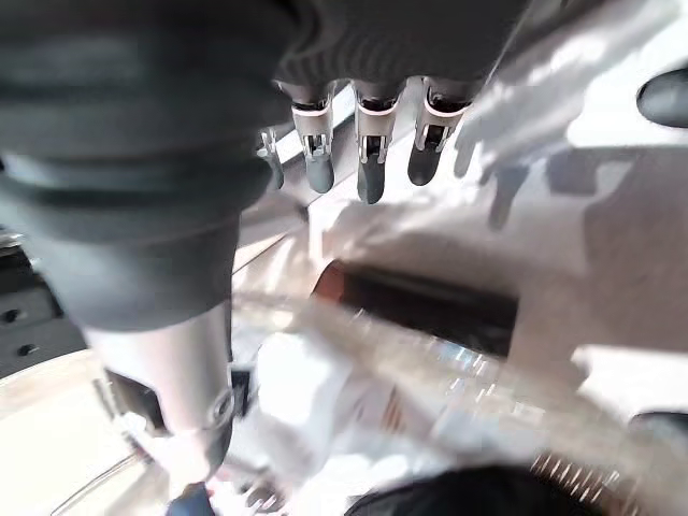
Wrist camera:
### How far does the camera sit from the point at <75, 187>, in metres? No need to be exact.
0.05 metres, roughly.

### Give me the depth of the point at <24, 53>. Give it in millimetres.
About 35 millimetres from the camera.

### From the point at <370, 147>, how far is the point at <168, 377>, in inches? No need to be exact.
It's about 5 inches.

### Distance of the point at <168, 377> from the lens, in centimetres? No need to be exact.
Roughly 7 centimetres.

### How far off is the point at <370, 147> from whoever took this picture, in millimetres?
Its depth is about 167 millimetres.

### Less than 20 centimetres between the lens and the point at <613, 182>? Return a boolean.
false

